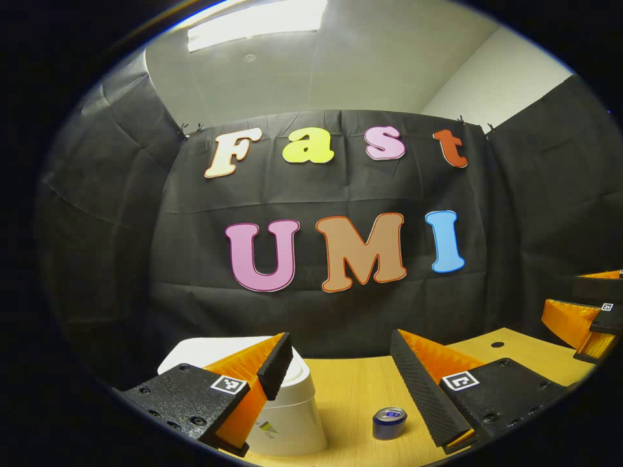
For the wooden counter at x=346, y=389 versus point x=270, y=344, closer to the camera is point x=270, y=344.
For point x=282, y=84 versus point x=511, y=260, closer to the camera is point x=511, y=260.
For point x=471, y=322 versus point x=172, y=292, closer to the camera is point x=471, y=322.
The camera sees point x=386, y=307 at a depth of 28.3in.
In this image, the depth of point x=309, y=326 is roughly 28.9in.
The real-world distance between point x=511, y=260 and the wooden counter at x=346, y=389 is approximately 36.7in.
Point x=172, y=292 and point x=270, y=344 are 35.7in apart.
